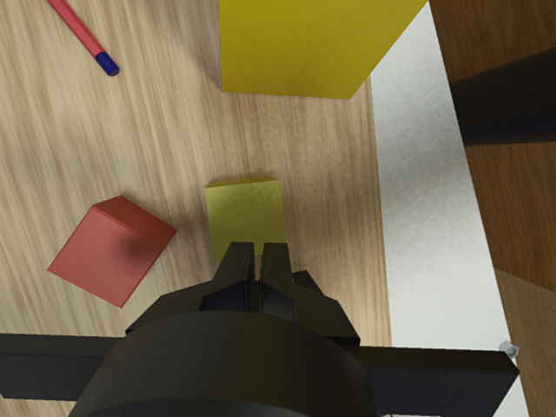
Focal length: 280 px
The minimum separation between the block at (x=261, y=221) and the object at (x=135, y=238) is 2.4 cm.
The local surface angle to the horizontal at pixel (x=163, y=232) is 90°.
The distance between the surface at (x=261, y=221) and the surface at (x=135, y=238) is 6.6 cm.
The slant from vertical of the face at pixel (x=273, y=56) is 19°.
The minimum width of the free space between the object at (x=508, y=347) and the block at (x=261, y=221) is 23.8 cm.
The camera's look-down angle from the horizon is 76°.
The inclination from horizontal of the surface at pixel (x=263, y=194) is 0°.
